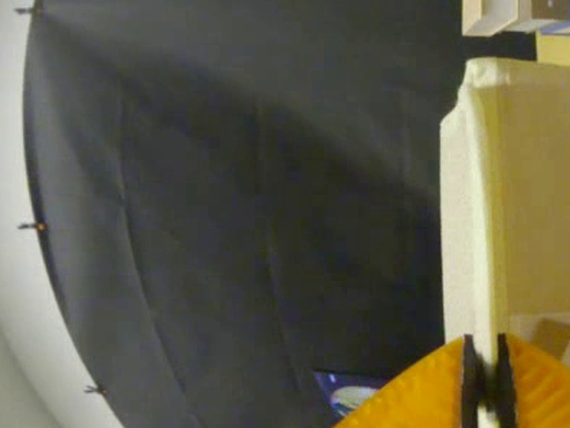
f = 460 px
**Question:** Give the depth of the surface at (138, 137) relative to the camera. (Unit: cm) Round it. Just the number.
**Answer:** 118

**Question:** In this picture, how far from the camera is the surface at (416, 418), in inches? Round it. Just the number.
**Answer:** 4

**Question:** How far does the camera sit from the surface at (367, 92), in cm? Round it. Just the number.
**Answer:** 95

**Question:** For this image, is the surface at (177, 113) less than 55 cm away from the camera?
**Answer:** no

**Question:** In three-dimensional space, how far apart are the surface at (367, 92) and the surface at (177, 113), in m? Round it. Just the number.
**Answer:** 0.49

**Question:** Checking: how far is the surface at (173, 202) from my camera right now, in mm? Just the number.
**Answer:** 1180

